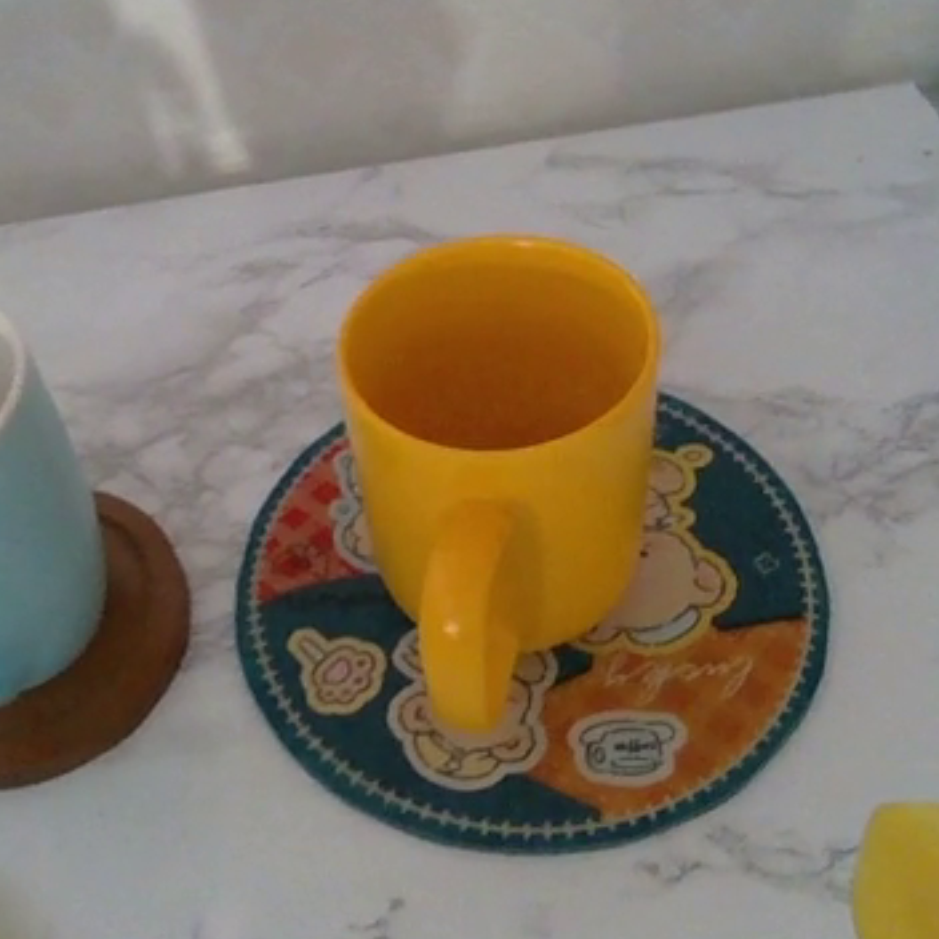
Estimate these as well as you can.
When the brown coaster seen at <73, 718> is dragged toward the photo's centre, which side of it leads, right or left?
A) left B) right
B
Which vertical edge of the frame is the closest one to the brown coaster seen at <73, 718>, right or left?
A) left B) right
A
